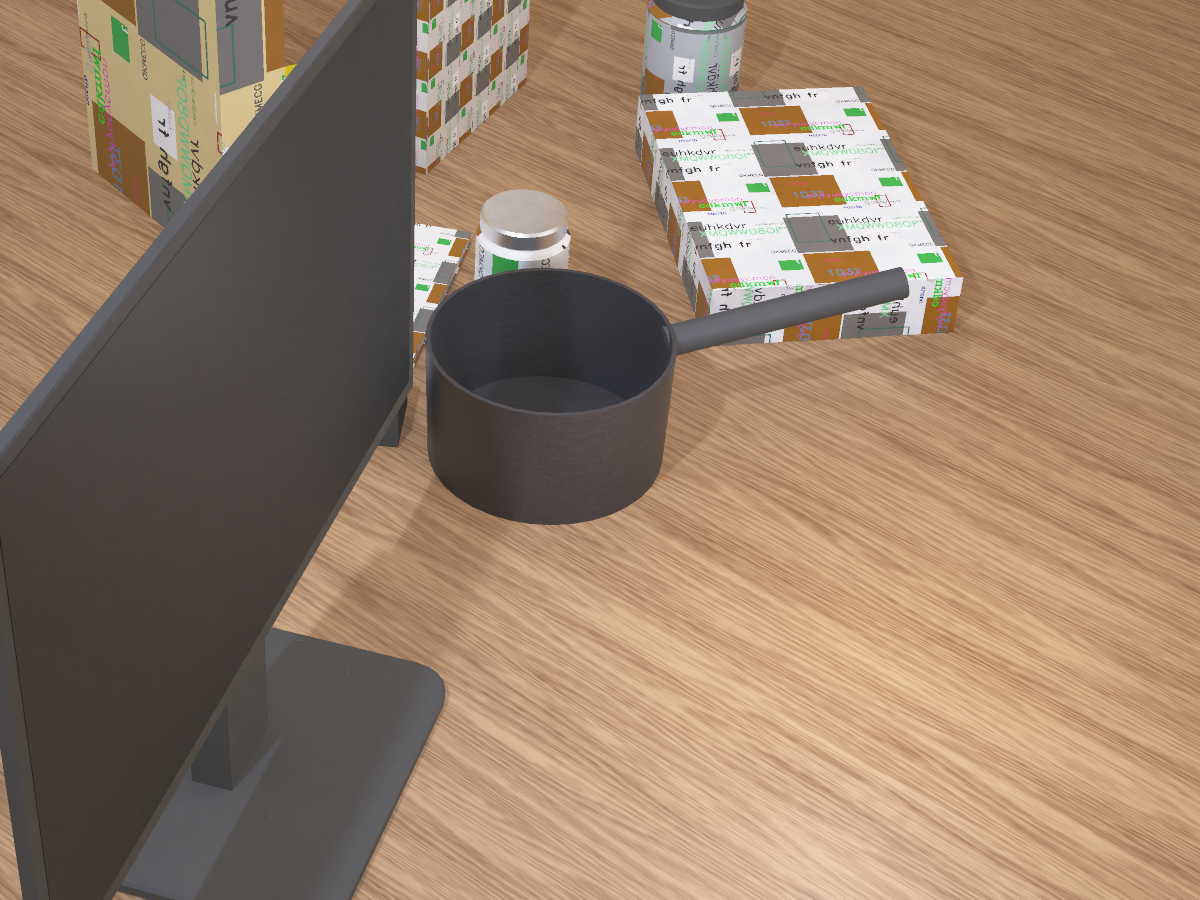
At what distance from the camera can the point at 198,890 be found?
1.253m

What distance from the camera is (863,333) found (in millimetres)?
1718

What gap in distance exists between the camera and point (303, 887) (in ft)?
4.132

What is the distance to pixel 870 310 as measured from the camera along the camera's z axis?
1.705 metres

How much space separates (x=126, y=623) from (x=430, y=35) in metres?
0.837

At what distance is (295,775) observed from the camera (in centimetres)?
132.4

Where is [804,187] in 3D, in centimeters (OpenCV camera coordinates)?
(16.1, -20.6, 178.6)

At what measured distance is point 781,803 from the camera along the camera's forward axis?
134.4cm

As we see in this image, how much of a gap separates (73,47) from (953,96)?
777 millimetres

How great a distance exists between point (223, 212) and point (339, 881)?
403 mm

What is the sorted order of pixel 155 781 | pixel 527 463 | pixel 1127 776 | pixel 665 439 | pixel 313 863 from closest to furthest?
pixel 155 781, pixel 313 863, pixel 1127 776, pixel 527 463, pixel 665 439

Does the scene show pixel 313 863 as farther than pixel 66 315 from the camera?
No

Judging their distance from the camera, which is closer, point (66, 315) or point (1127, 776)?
point (1127, 776)

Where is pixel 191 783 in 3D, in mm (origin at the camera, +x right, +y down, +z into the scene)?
(-236, 193, 1315)

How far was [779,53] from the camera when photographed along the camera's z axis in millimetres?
2063

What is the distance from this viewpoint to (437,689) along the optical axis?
4.549 ft

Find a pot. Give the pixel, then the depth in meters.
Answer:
(577, 367), 1.644 meters

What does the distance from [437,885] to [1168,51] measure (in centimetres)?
120.6
